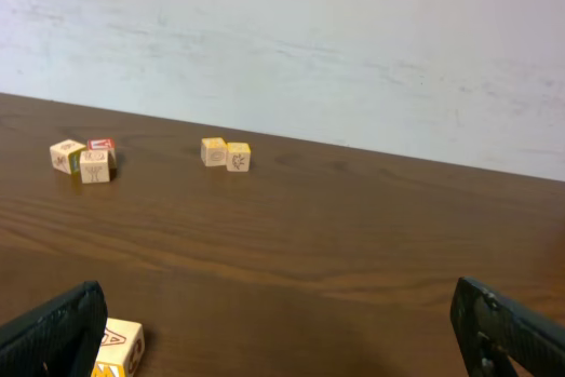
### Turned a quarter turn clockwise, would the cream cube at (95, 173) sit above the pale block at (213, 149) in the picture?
yes

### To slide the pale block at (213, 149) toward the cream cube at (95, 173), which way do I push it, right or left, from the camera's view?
left

